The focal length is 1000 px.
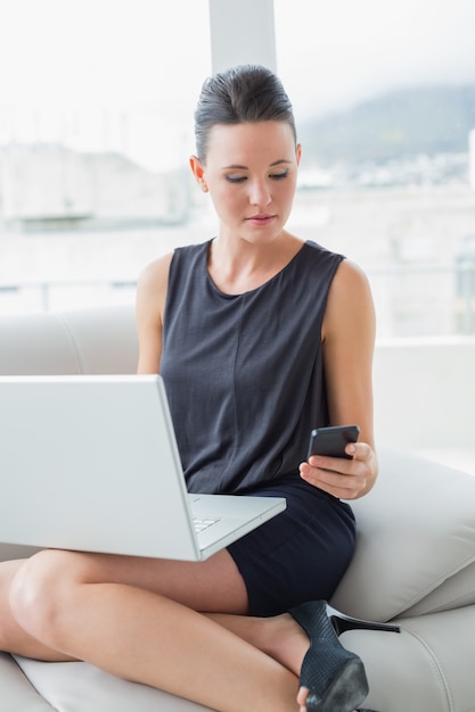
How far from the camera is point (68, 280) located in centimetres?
448

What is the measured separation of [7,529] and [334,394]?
658mm

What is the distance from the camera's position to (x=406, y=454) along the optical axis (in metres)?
2.23

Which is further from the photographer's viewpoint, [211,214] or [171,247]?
[171,247]

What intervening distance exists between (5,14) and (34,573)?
226cm

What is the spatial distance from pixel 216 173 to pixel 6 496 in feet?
2.41

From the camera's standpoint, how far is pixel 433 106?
3.48 m

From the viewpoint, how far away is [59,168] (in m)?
4.10

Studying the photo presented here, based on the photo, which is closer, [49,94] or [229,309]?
[229,309]

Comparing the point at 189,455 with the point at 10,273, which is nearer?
the point at 189,455

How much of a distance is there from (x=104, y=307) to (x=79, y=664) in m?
1.03

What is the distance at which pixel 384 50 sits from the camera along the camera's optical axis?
341cm

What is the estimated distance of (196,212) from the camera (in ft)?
13.1

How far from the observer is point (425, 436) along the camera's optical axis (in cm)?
402

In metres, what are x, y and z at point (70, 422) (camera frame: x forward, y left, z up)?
(1.38, 0.23, -0.09)

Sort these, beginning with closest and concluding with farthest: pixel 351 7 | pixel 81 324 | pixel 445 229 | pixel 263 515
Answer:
pixel 263 515
pixel 81 324
pixel 351 7
pixel 445 229

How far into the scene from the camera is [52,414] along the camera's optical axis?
4.56 ft

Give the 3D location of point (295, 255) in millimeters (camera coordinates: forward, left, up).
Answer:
(1973, -114, 198)

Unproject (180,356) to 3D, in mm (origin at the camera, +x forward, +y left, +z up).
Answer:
(1979, 112, -1)

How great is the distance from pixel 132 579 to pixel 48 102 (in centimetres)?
242

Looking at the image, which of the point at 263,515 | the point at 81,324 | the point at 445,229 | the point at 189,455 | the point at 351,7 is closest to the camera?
the point at 263,515

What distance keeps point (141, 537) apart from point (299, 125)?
87.7 inches

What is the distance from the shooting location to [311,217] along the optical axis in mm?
3684
